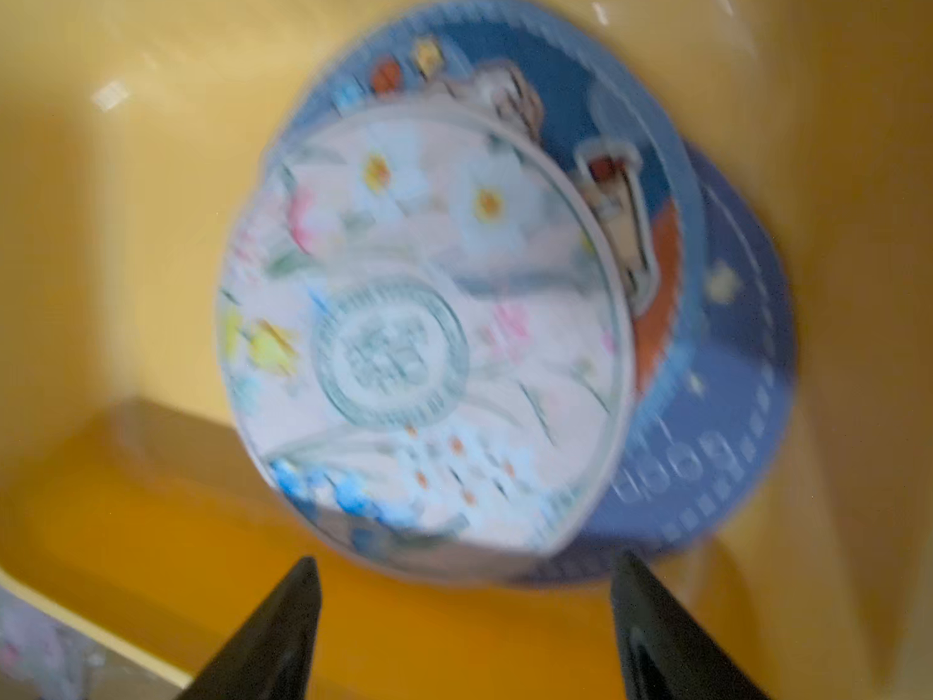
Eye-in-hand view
How much lateral travel brings the tool tip in line with the blue coaster at (702,449)? A rough figure will do. Estimate: 83mm to the right.
I want to know how far the pink blossom coaster at (425,346) is from the camera. A rough figure will do. 156mm, roughly.
How much more forward travel do the fingers need to be level with the blue coaster at (702,449)? A rough figure will do. 49mm or so.
How big is the sideways gap from the hand to the pink blossom coaster at (425,346), and which way? A rough figure will do. From here, 10mm to the left.
